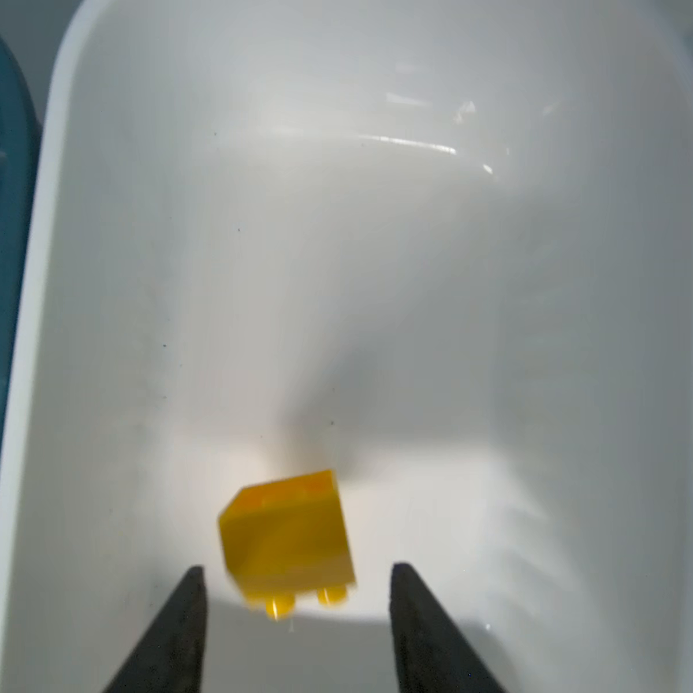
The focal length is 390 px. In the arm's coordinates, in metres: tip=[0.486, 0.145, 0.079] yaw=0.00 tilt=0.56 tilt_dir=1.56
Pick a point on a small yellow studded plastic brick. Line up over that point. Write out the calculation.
Small yellow studded plastic brick: pixel (285, 535)
Where the gripper would land: (289, 557)
Offset right in the picture: about -0.001 m
Offset up in the picture: about 0.005 m
Picture right, in the arm's axes = (cos(yaw), sin(yaw)) = (cos(0.00), sin(0.00)) = (1.000, 0.000)
Picture up, in the arm's axes = (-sin(yaw), cos(yaw)) = (0.000, 1.000)
Move = offset right * picture right + offset up * picture up = -0.001 * (1.000, 0.000) + 0.005 * (0.000, 1.000) = (-0.001, 0.005) m
Goal = tip + move = (0.486, 0.145) + (-0.001, 0.005) = (0.485, 0.150) m
Distance to move = sqrt((-0.001)^2 + 0.005^2) = 0.005 m
Already lined up (within 0.02 m)? 0.005 < 0.02, so yes
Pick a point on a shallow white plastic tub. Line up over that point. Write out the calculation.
Shallow white plastic tub: pixel (510, 300)
Where the gripper would land: (289, 557)
Offset right in the picture: about 0.090 m
Offset up in the picture: about 0.078 m
Picture right, in the arm's axes = (cos(yaw), sin(yaw)) = (cos(0.00), sin(0.00)) = (1.000, 0.000)
Picture up, in the arm's axes = (-sin(yaw), cos(yaw)) = (0.000, 1.000)
Move = offset right * picture right + offset up * picture up = 0.090 * (1.000, 0.000) + 0.078 * (0.000, 1.000) = (0.090, 0.078) m
Goal = tip + move = (0.486, 0.145) + (0.090, 0.078) = (0.576, 0.223) m
Distance to move = sqrt(0.090^2 + 0.078^2) = 0.119 m
Already lined up (within 0.02 m)? 0.119 >= 0.02, so no
